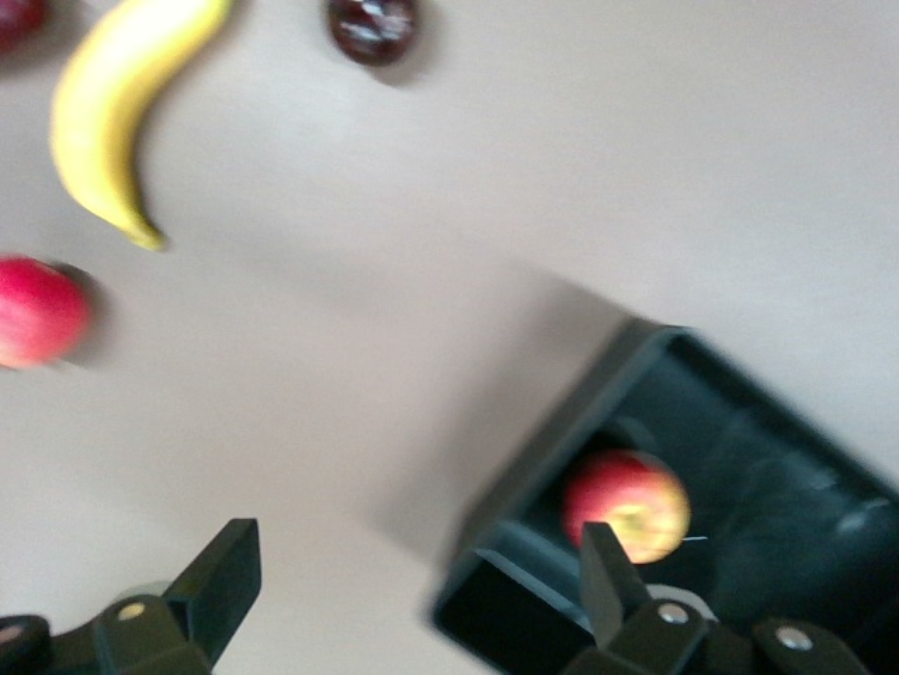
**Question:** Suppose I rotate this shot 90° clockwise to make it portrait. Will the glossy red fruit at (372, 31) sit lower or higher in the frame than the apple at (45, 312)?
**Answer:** Lower

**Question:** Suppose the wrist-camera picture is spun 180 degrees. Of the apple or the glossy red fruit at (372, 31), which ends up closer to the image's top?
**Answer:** The apple

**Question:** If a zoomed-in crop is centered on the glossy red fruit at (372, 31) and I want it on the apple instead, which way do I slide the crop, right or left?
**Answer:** Left

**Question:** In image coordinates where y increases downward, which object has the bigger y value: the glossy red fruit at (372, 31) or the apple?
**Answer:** The apple

